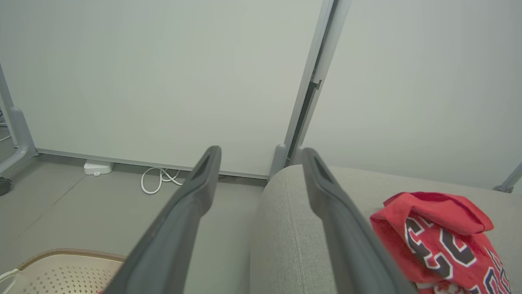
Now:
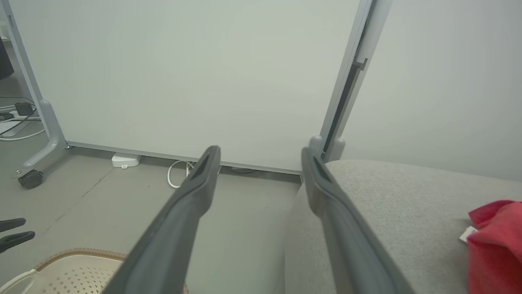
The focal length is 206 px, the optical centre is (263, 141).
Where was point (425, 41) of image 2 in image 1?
[367, 67]
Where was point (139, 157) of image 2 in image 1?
[111, 164]
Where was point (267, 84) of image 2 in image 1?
[237, 98]
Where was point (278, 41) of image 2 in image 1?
[246, 62]
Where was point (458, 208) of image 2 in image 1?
[379, 200]
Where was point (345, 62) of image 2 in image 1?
[304, 81]
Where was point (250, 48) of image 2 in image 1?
[221, 67]
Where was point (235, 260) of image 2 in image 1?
[206, 257]
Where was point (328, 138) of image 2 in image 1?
[291, 146]
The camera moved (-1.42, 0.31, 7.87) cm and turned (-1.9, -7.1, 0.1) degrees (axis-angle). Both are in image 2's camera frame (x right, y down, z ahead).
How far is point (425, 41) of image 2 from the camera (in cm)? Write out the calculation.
Same point in image 1: (367, 67)
Lens distortion: too large to triangulate
Depth ≈ 52.2 cm
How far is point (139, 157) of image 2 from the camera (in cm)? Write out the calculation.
Same point in image 1: (111, 164)
Lens distortion: small
Corrected for the turn = (111, 164) rotated by (1.9, 7.1, -0.1) degrees = (148, 156)
Disparity in x = 148 - 139 = 9 px, too small to triangulate
Depth ≈ 81.3 cm
